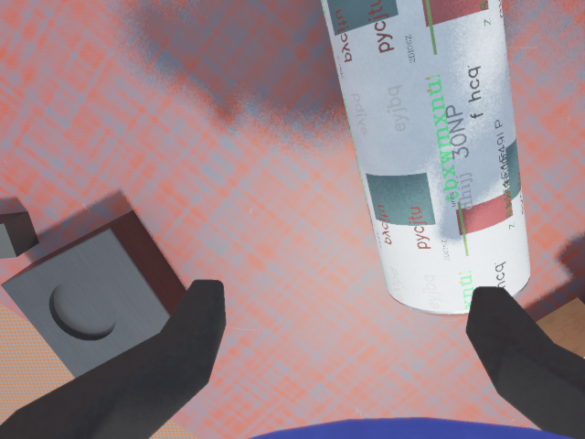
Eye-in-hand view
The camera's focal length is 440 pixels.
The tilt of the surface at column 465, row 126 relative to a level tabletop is 14°.
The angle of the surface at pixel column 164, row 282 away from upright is 0°.
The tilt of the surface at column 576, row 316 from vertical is 0°.
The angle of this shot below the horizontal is 69°.
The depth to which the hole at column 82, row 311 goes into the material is 0.4 cm.
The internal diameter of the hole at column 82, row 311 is 3.2 cm.
